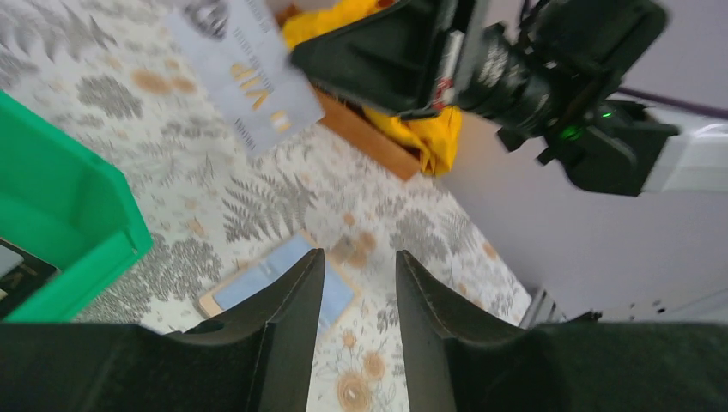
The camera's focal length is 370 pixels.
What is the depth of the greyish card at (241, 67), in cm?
20.8
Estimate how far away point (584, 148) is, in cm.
26.8
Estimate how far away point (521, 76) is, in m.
0.26
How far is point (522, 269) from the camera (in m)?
0.79
